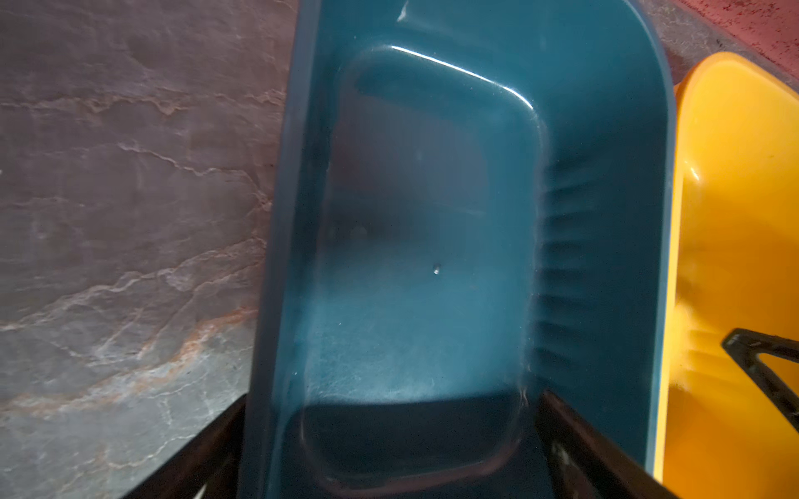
Exercise: find the lateral displacement from the fingertips to the yellow tub at x=728, y=439. Reply in plain English.
Should be 24.3 centimeters to the right.
Exercise: find the lateral displacement from the fingertips to the dark teal tub at x=464, y=285. Reply in plain English.
Should be 4.1 centimeters to the right.
How much reach is still needed along the approach axis to get level with the dark teal tub at x=464, y=285? Reply in plain English.
I'd say 7.6 centimeters.
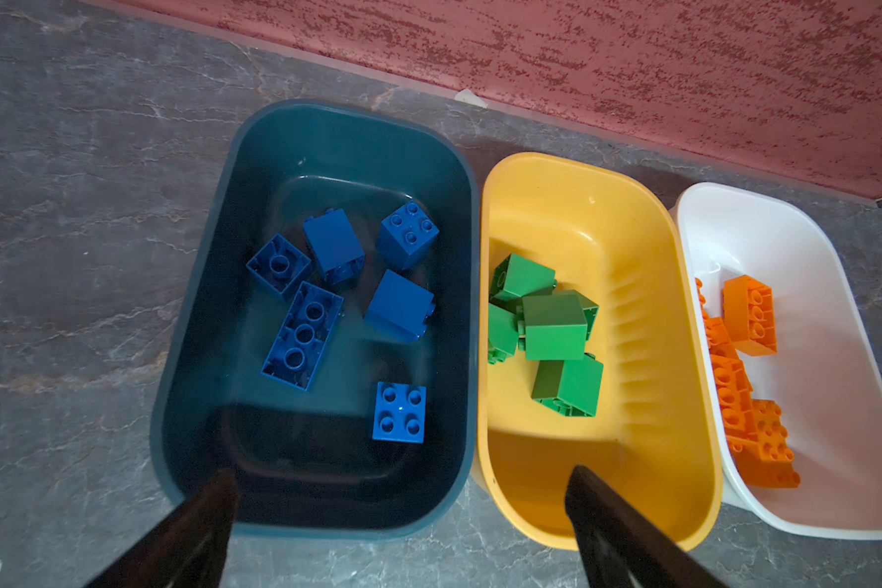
Exercise: find the lateral displacement from the fingertips to the white container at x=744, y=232. Reply in plain English.
Should be 33.8 centimeters to the right.
Exercise: find the lateral displacement from the fingertips to the green lego at x=555, y=324. Reply in plain English.
Should be 10.7 centimeters to the right.
How much reach is still needed along the approach axis to get level with the white container? Reply in plain English.
I'd say 25.1 centimeters.
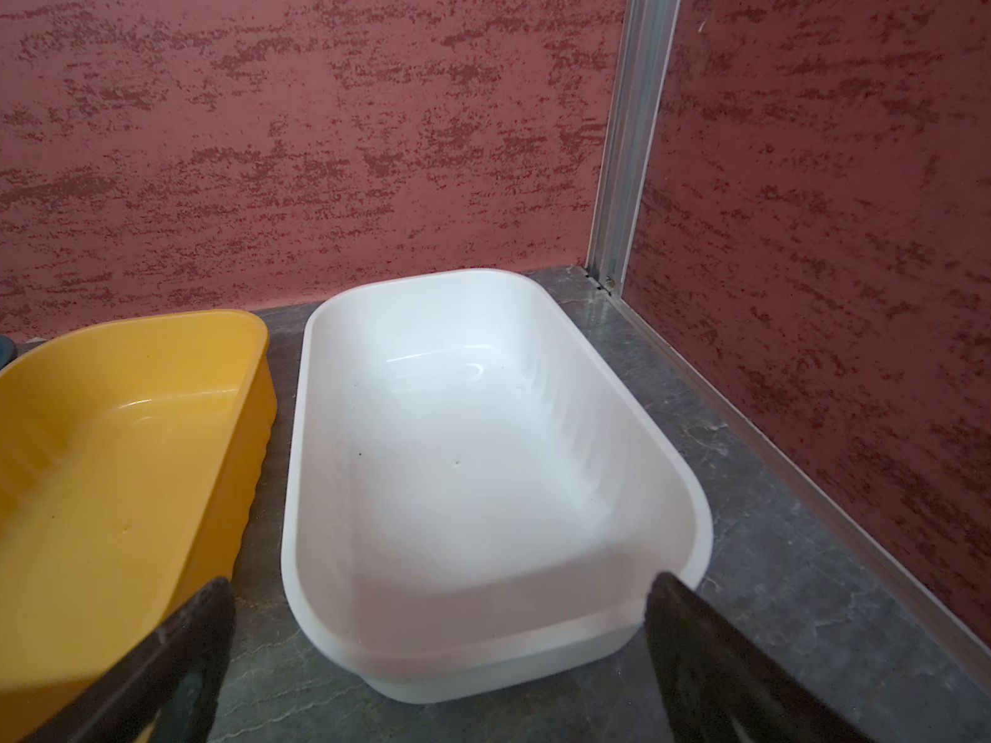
Exercise: find the lateral displacement from the fingertips to the white plastic tub at x=497, y=502. Reply in plain English.
Should be 3.8 centimeters to the right.
Exercise: find the lateral displacement from the fingertips to the mustard yellow plastic tub at x=61, y=512. Reply in plain English.
Should be 21.5 centimeters to the left.
How much reach is still needed along the approach axis to get level with the white plastic tub at x=497, y=502? Reply in plain English.
I'd say 11.5 centimeters.
